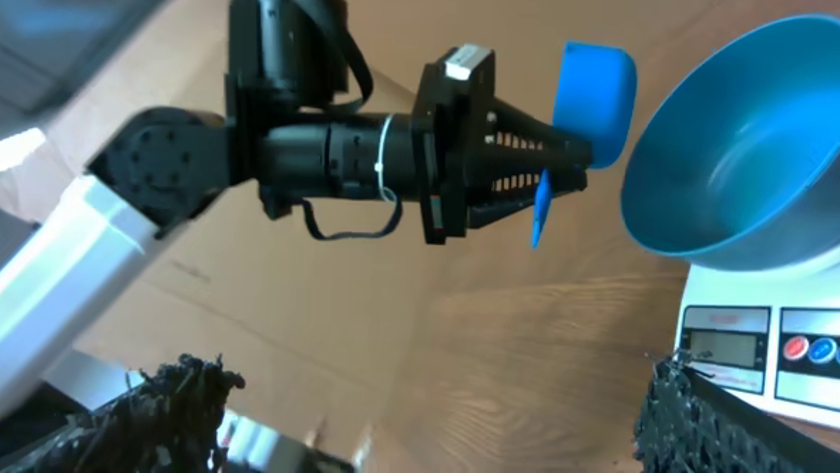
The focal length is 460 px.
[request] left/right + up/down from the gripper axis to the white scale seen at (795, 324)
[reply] 0.211 meters to the right; 0.101 meters down.
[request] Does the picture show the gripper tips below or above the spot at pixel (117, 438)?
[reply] Above.
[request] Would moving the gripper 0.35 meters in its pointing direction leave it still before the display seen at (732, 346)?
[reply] No.
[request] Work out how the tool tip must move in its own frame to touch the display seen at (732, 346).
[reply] 0.192 meters to the right; 0.133 meters down; 0.167 meters forward.
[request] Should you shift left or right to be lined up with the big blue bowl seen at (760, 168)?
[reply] Right.
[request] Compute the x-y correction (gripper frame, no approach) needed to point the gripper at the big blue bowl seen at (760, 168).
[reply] 0.229 meters to the right; 0.035 meters down.
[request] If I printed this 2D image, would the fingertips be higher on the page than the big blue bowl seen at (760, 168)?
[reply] No.
